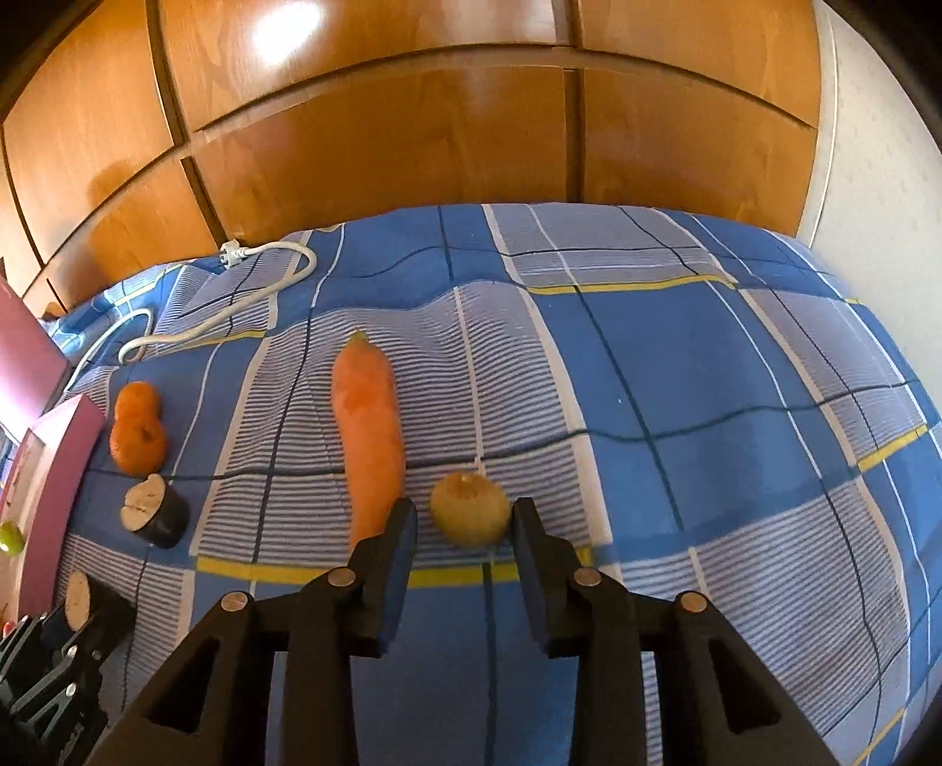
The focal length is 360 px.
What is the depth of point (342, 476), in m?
0.144
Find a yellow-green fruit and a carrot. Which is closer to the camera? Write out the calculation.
Yellow-green fruit: at (469, 506), depth: about 11.0 cm
Carrot: at (364, 402), depth: about 14.0 cm
Compare the depths: 11.0 < 14.0
Closer to the camera: yellow-green fruit
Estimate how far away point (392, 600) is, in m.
0.077
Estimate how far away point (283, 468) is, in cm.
14.9
